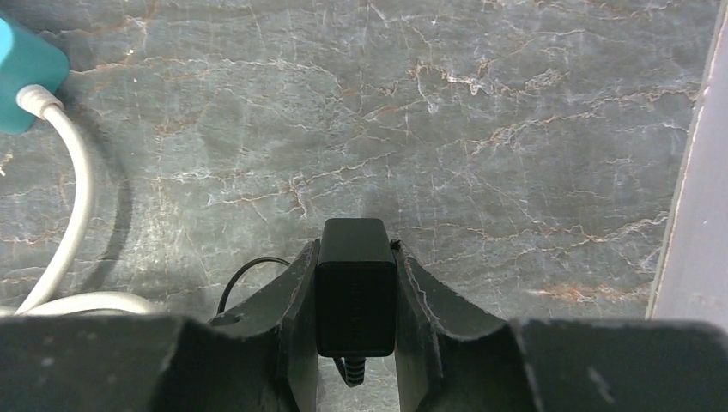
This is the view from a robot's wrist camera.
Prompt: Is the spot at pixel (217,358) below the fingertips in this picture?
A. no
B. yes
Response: B

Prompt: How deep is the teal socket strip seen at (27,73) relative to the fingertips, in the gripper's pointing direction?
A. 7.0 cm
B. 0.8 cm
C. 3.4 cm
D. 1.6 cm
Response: A

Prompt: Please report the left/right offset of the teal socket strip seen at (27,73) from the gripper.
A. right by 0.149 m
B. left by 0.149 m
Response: B

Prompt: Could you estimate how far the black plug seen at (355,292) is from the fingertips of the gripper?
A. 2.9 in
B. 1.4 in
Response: B

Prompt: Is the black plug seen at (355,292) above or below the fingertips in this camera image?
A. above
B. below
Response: B

